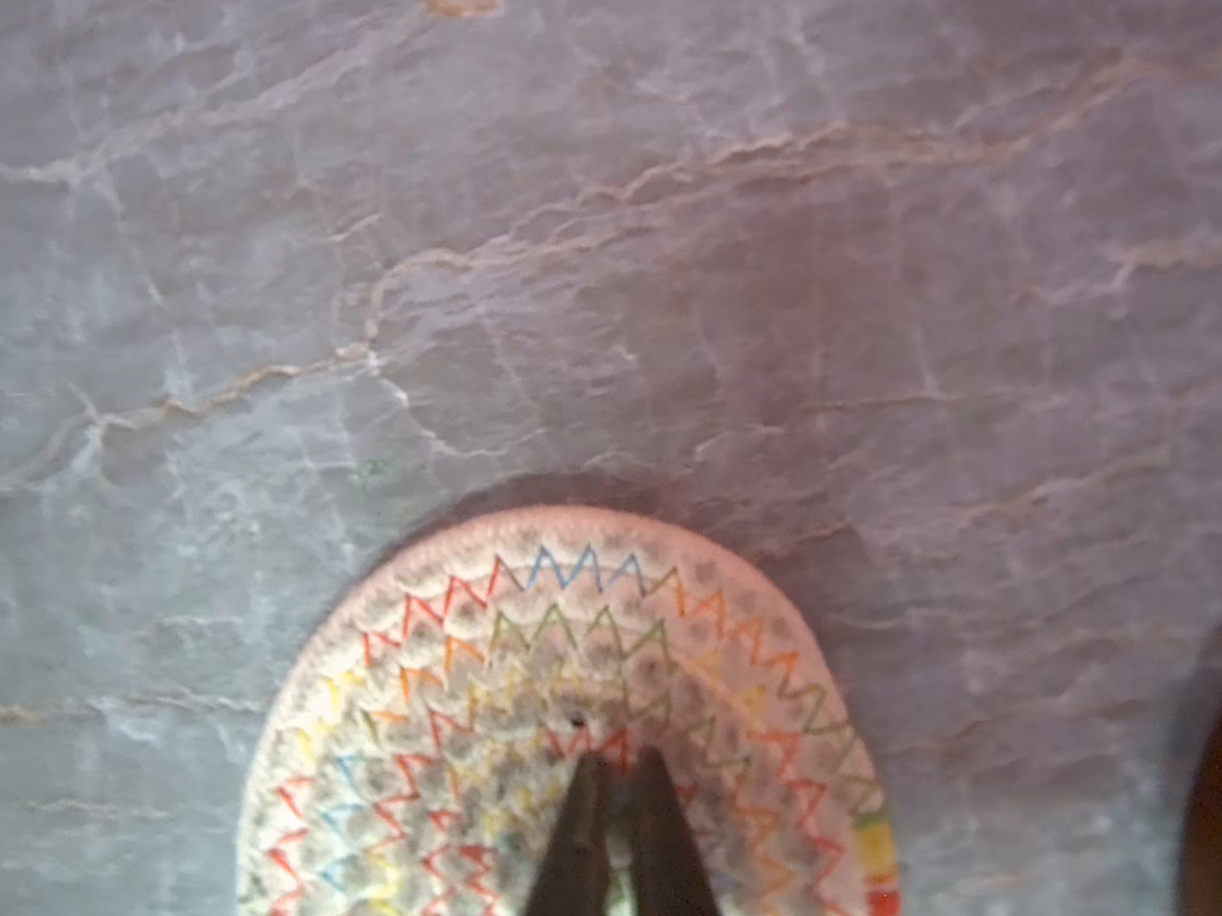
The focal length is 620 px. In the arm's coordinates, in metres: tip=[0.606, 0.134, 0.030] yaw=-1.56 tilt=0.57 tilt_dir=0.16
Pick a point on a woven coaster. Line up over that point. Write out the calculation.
Woven coaster: pixel (502, 665)
Where the gripper would land: (602, 791)
Gap right in the picture ≈ -0.016 m
Gap up in the picture ≈ 0.016 m
Picture right, in the arm's axes = (cos(yaw), sin(yaw)) = (cos(-1.56), sin(-1.56)) = (0.011, -1.000)
Picture up, in the arm's axes = (-sin(yaw), cos(yaw)) = (1.000, 0.011)
Move = gap right × picture right + gap up × picture up = -0.016 × (0.011, -1.000) + 0.016 × (1.000, 0.011) = (0.016, 0.016) m
Target = tip + move = (0.606, 0.134) + (0.016, 0.016) = (0.622, 0.150) m
Distance to move = √(0.016² + 0.016²) = 0.023 m
Lined up before the move (within 0.02 m)? 0.023 ≥ 0.02, so no
